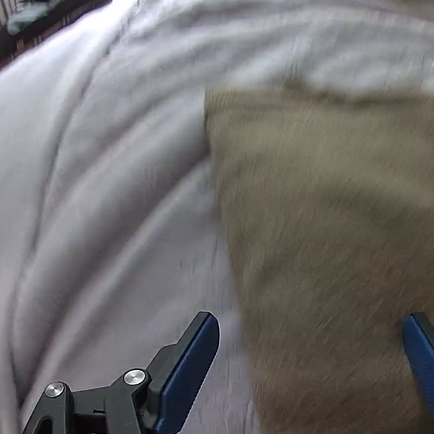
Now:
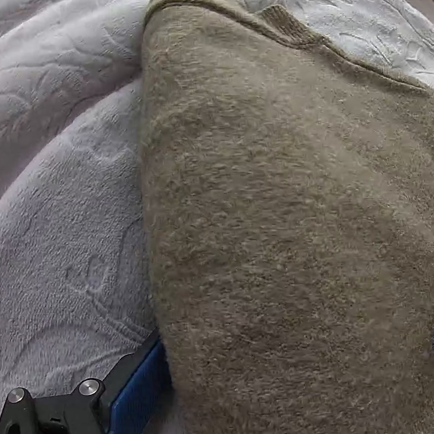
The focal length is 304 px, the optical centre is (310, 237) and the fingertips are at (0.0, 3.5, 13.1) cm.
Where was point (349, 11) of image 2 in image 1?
[357, 54]
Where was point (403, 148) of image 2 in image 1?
[403, 149]
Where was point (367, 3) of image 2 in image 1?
[372, 40]
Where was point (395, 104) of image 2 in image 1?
[394, 118]
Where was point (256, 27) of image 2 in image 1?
[275, 105]
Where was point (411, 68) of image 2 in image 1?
[428, 79]
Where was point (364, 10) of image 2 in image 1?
[370, 47]
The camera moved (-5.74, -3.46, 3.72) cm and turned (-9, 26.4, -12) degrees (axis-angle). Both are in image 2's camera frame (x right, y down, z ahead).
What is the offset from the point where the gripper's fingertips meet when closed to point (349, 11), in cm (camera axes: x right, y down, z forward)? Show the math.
Same point in image 1: (357, 54)
Lens distortion: too large to triangulate
Estimated depth ≈ 19.1 cm
Right of the camera ≈ 3.2 cm
Down from the camera ≈ -18.0 cm
From the fingertips = (right, down, depth) − fingertips = (3.2, -18.0, 19.1) − (0.0, 3.5, 13.1) = (3.2, -21.5, 6.0) cm
Between the fingers? no
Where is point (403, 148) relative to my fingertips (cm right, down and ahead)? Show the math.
Same point in image 1: (403, 149)
Lens distortion: small
With the camera's turn undone = (403, 149) rotated by (9, -26.4, 12) degrees = (283, 107)
Parallax in x = 283 − 403 = -120 px
Pixels from centre = 283 − 310 = -27 px
Depth = (focal length × move right − pixels from centre × move ahead) ÷ parallax = (304 × (-5.74) − (-27) × 3.72) ÷ (-120) = (-1744.96 − (-100.44)) ÷ (-120) = -1644.52 ÷ (-120) = 13.7 cm
Right of the camera ≈ 4.5 cm
Down from the camera ≈ -4.3 cm
From the fingertips = (right, down, depth) − fingertips = (4.5, -4.3, 13.7) − (0.0, 3.5, 13.1) = (4.5, -7.8, 0.6) cm
Between the fingers? no
